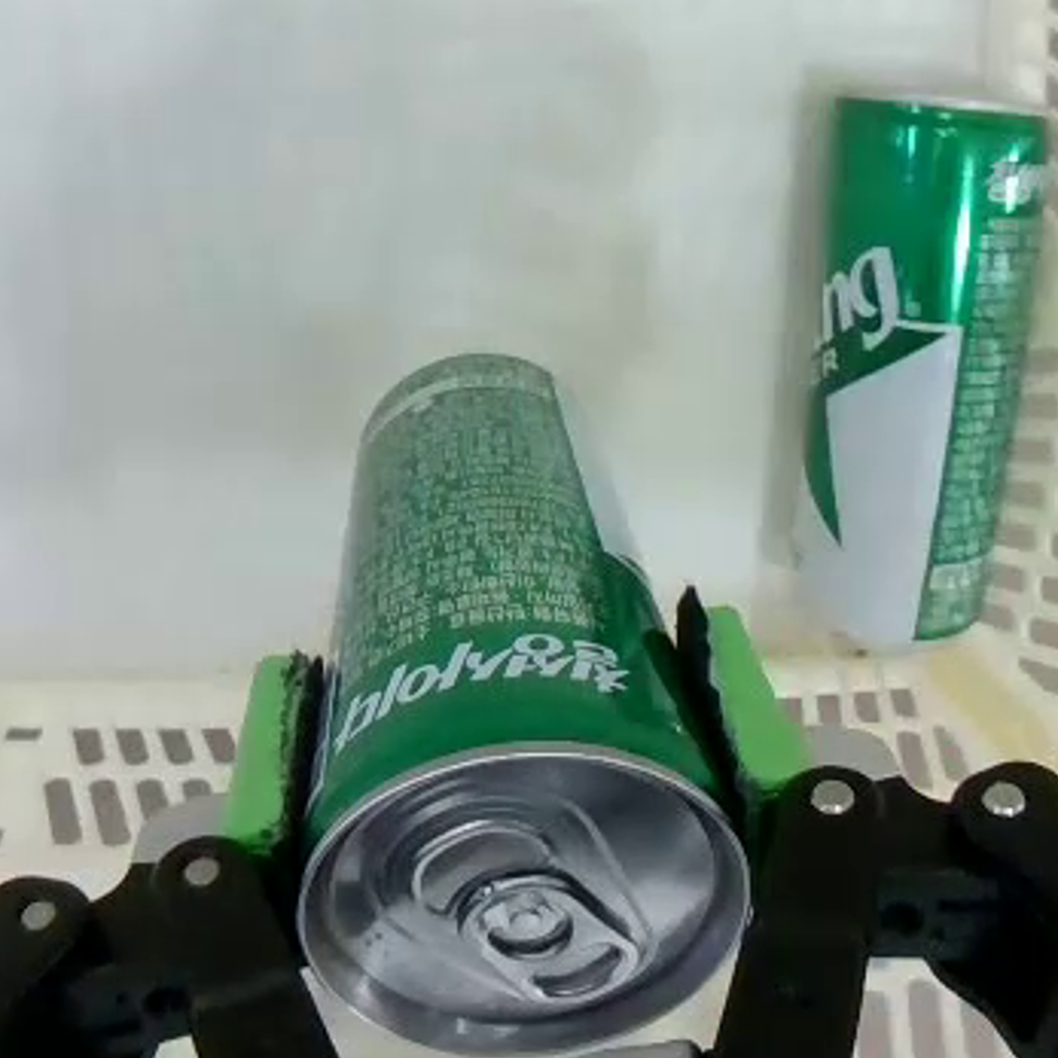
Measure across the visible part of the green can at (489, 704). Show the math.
Actual size ~ 4.5 cm
Endpoints: (328, 690), (696, 722)
Apparent size = sqrt((696 - 328)**2 + (722 - 690)**2) = 369 px
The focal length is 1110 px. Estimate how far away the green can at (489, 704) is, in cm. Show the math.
Depth = focal length * actual size / apparent size = 1110 * 4.5 / 369 = 13.5 cm
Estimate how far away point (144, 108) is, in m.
0.245
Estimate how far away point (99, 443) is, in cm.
26.8
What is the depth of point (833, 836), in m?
0.098
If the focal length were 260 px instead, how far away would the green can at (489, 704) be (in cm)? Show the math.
Depth = focal length * actual size / apparent size = 260 * 4.5 / 369 = 3.2 cm
